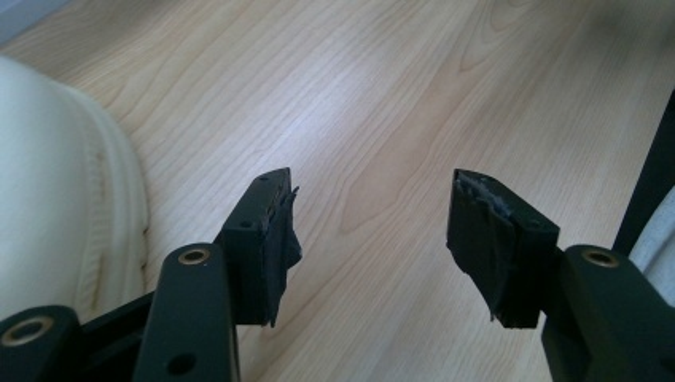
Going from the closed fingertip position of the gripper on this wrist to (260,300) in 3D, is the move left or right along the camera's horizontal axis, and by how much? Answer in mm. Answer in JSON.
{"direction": "left", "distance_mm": 27}

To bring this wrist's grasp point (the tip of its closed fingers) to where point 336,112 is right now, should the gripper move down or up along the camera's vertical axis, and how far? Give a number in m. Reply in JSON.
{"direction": "up", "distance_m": 0.045}

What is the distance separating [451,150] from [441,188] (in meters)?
0.02

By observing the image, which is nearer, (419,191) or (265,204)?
(265,204)

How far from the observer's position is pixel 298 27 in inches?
7.86

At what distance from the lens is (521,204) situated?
0.264 ft

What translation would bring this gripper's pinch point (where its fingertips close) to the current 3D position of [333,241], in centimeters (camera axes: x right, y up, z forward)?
(-1.2, -2.2, 5.3)

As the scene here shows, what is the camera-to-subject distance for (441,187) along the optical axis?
18.4cm

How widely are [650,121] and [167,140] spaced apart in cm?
29.7

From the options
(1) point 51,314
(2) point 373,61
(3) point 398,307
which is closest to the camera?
(1) point 51,314

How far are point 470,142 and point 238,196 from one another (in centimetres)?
13.1

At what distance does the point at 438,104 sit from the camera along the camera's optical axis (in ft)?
0.66

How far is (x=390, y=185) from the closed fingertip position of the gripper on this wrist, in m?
0.07

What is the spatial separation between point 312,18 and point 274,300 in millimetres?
176

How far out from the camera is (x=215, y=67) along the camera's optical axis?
0.18 m

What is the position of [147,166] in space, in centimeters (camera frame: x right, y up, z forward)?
(-8.8, 1.2, 15.9)

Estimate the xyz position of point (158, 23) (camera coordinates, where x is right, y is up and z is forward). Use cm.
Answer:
(-9.6, 9.0, 18.4)

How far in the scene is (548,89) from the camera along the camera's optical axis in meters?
0.22

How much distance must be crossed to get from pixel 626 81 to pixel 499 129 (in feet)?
0.38

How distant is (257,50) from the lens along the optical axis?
190mm

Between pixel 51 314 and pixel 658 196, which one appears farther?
pixel 658 196

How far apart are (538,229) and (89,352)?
0.292 feet

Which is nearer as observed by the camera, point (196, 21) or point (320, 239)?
point (320, 239)

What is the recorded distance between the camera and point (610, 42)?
246mm

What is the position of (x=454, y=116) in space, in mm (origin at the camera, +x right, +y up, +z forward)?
(68, 43, 200)

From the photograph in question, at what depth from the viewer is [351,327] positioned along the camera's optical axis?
0.505 ft

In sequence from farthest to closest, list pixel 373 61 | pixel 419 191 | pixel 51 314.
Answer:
pixel 373 61 → pixel 419 191 → pixel 51 314
